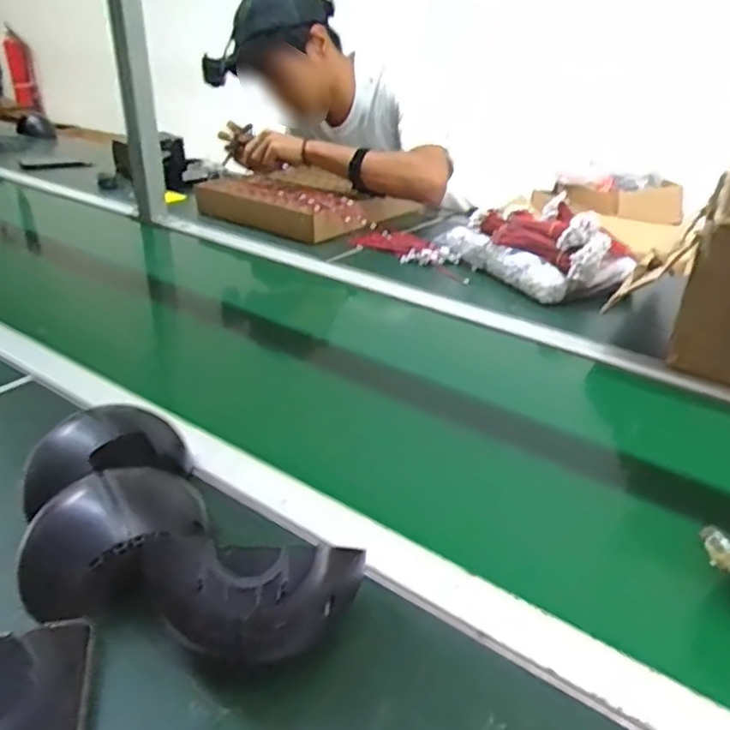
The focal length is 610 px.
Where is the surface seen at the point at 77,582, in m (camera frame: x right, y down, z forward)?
(-0.180, 0.136, 0.381)

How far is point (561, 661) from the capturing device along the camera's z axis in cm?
38.3

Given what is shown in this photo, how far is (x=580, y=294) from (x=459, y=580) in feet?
1.912

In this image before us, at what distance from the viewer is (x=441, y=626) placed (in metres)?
0.398

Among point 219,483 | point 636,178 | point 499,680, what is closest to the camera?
point 499,680

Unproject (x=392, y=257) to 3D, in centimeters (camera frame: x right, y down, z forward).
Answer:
(4.6, -17.9, 101.4)

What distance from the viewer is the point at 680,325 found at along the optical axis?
706 mm

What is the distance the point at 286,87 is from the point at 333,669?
119.7 centimetres

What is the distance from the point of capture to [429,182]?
45.91 inches

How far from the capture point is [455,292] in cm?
93.4

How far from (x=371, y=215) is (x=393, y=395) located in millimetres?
457

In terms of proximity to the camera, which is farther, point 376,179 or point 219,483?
point 376,179

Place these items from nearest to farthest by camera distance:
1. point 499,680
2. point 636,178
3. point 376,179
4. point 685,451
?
point 499,680, point 685,451, point 376,179, point 636,178

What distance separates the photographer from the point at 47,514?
41.0cm

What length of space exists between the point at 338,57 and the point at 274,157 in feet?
0.920

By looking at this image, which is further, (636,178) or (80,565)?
(636,178)

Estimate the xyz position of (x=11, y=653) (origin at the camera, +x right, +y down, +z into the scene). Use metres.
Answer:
(-0.212, 0.173, 0.365)

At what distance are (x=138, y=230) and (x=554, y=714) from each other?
1114 millimetres

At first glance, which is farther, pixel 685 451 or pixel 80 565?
pixel 685 451

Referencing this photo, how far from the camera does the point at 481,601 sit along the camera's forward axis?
42.1 centimetres

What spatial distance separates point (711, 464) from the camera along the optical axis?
0.754 m

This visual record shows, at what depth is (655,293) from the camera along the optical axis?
1.061 m

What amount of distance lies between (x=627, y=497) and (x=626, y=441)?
0.093m
